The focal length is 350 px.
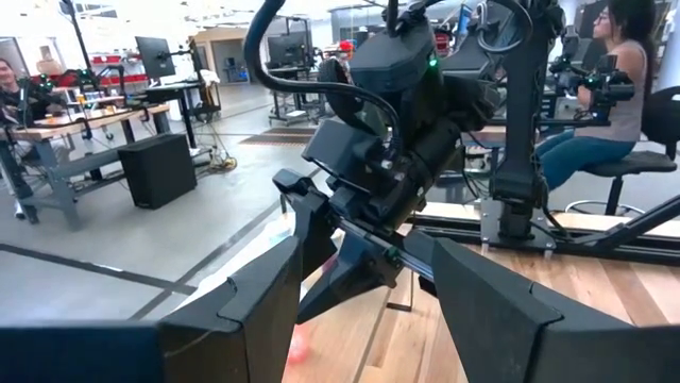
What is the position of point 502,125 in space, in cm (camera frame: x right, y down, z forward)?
(73.6, -31.9, 157.9)

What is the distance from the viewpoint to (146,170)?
293.0 centimetres

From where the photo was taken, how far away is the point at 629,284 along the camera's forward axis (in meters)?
0.534

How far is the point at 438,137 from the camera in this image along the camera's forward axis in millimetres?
275

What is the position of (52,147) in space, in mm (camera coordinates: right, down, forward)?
(-2304, -374, 2708)

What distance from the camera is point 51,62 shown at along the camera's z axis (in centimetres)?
380.1

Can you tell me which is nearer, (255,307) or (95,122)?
(255,307)

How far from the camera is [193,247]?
2437 mm

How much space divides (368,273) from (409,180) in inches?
3.24

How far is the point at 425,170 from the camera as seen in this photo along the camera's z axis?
0.914ft

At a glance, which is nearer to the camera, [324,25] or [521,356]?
[521,356]

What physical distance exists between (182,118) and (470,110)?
4.649 m

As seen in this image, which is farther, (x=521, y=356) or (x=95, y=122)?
(x=95, y=122)

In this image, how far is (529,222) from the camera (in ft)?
2.094

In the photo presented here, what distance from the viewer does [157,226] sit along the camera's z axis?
2.777 meters

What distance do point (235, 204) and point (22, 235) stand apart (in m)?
1.688

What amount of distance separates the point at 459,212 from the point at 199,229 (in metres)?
2.354
